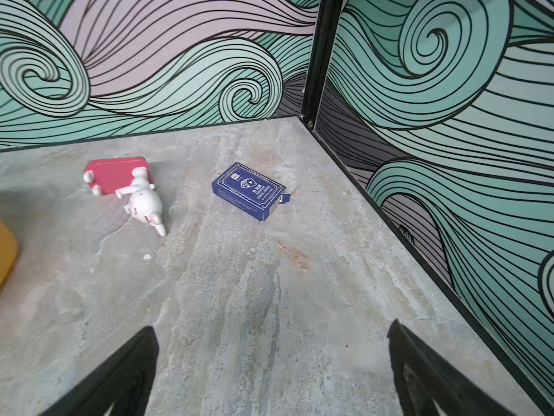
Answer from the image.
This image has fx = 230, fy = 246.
Prompt: Please report the distance between the lens and point x=422, y=271.
a) 17.6 cm b) 99.0 cm c) 55.7 cm d) 31.3 cm
Response: d

Prompt: Find the distance between point x=438, y=392 and the camera.
a) 7.1 cm b) 11.2 cm c) 17.6 cm d) 4.5 cm
Response: a

Prompt: Estimate how far from the lens point x=166, y=152 is.
a) 39.5 cm b) 86.1 cm
Response: a

Prompt: Identify whichever of point x=7, y=216 and point x=244, y=81 lies farther from the camera.
a) point x=244, y=81 b) point x=7, y=216
Response: a

Prompt: Am I right that point x=174, y=236 is closer to the camera than point x=180, y=327, or not?
a) No b) Yes
Response: a

Prompt: how far point x=7, y=216 from point x=244, y=81
a) 79.9 cm b) 42.3 cm
Response: b

Prompt: I want to know how far point x=438, y=392 is from point x=174, y=236.
a) 221.4 cm b) 111.5 cm c) 28.3 cm d) 56.2 cm
Response: c

